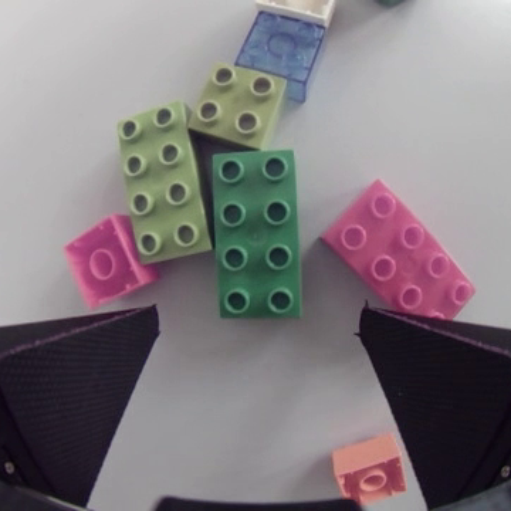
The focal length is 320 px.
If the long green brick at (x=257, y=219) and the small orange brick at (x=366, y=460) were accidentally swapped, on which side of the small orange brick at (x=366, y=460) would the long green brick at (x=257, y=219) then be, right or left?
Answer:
right
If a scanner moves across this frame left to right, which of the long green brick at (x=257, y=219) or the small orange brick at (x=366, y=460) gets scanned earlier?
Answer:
the long green brick
